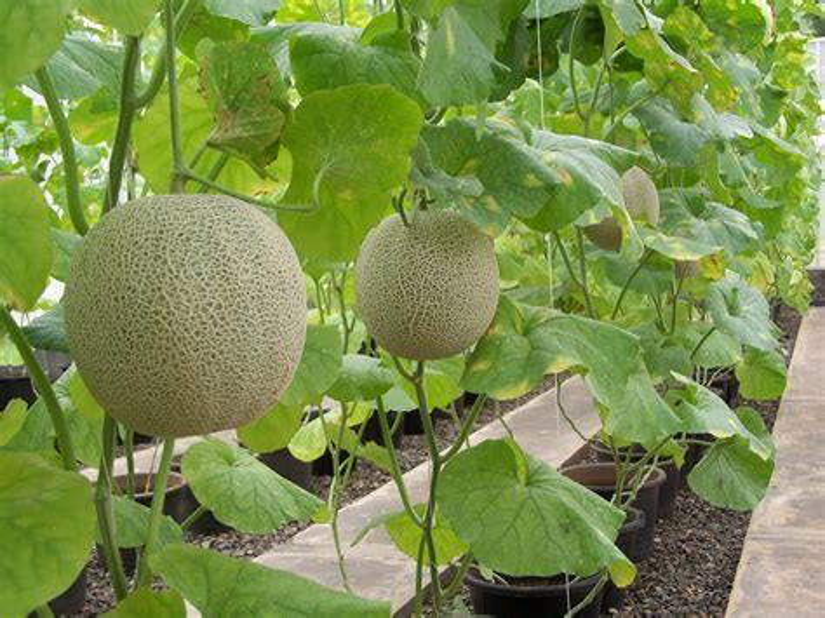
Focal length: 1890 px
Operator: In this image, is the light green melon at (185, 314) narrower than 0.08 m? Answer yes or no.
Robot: no
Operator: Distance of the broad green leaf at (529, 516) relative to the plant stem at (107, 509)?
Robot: It's about 0.5 m.
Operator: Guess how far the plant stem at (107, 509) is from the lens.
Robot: Approximately 1.5 m.
